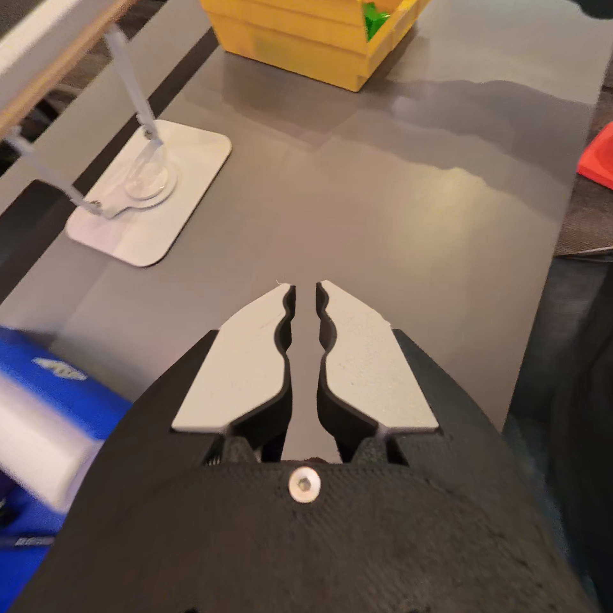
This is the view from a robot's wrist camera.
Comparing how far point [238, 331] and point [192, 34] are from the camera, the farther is point [192, 34].
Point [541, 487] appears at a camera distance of 22.6 cm.
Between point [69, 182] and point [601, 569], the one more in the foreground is point [601, 569].
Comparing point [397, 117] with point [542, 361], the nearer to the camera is point [542, 361].
